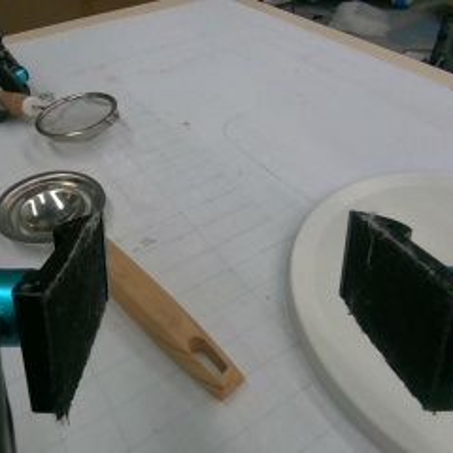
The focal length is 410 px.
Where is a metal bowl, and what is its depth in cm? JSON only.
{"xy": [53, 197], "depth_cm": 28.5}
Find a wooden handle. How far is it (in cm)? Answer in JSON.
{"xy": [161, 318], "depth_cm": 20.4}
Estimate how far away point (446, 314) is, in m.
0.067
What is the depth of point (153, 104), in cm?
39.6
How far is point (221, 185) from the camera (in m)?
0.302
